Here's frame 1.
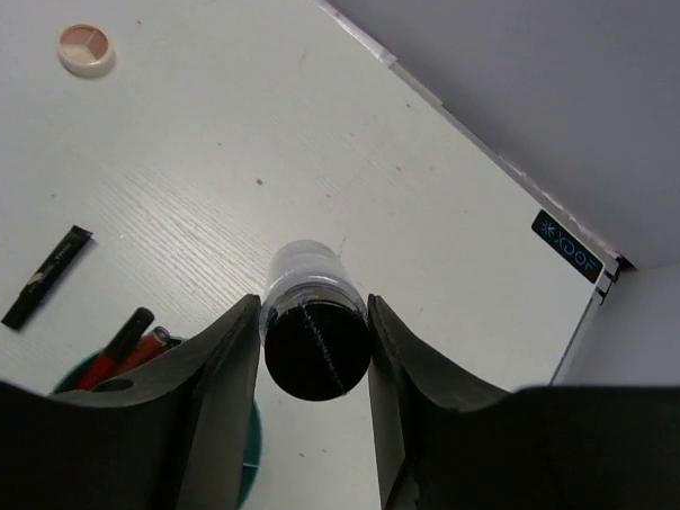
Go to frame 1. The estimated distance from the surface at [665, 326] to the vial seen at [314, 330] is 20.2 in.
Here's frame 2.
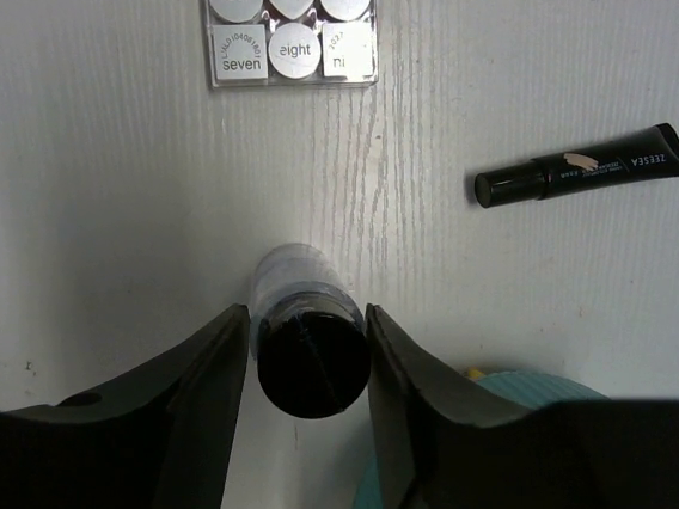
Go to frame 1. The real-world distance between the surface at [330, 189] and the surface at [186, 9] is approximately 9.8 in.
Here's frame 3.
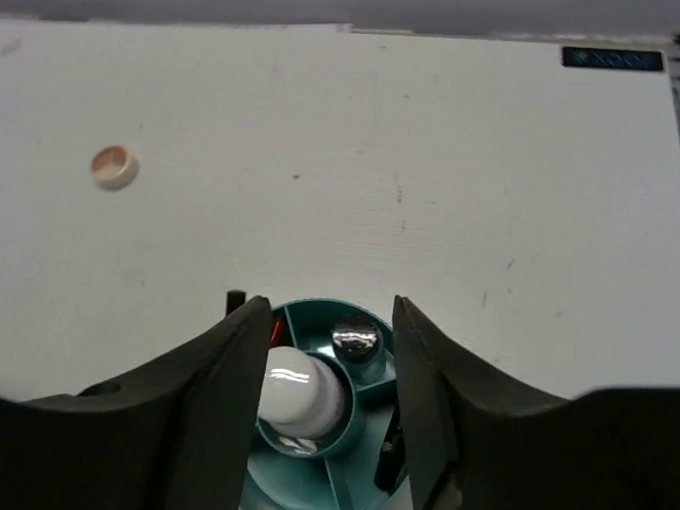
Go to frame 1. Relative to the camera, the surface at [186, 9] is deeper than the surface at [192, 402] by 15.6 in.
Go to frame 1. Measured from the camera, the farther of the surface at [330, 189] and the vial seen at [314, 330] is the surface at [330, 189].
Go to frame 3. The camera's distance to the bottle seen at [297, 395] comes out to 8.2 in.
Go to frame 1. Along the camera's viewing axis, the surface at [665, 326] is 18.9 in out.
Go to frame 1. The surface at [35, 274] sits 14.3 in from the camera.
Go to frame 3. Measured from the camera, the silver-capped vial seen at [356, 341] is 11.2 in away.
